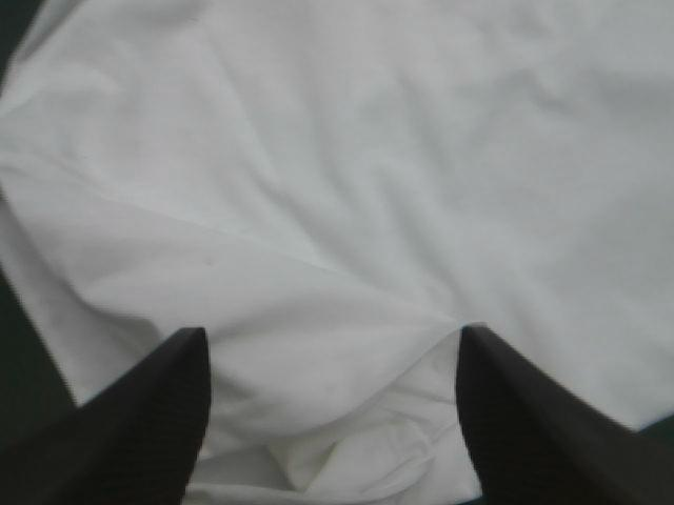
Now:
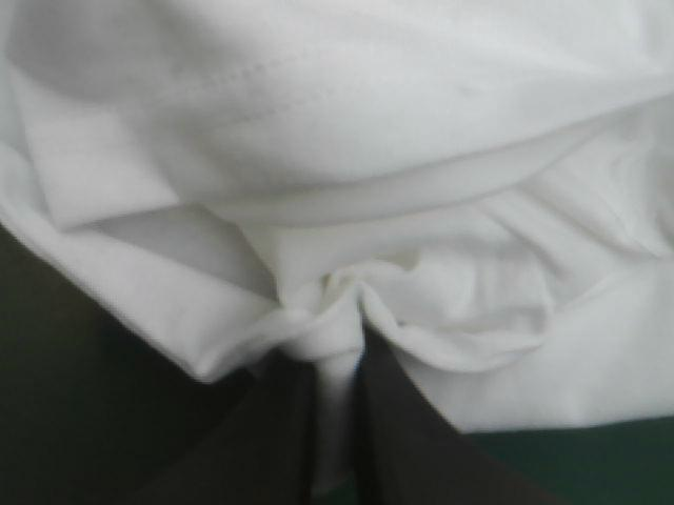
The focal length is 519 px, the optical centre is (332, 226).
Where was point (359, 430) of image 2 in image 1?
on the gripper
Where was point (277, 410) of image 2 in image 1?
on the gripper
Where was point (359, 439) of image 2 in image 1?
on the gripper
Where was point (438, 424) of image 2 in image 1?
on the gripper
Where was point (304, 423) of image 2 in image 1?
on the gripper
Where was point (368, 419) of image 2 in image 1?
on the gripper
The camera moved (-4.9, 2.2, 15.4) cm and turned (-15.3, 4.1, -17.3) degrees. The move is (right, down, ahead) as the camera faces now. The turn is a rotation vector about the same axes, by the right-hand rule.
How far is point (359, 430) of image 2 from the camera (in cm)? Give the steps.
In image 1: it moves with the camera, so can't triangulate
Depth by eye: about 9.2 cm
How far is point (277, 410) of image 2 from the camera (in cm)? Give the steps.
In image 1: it moves with the camera, so can't triangulate
Depth by eye: about 8.1 cm
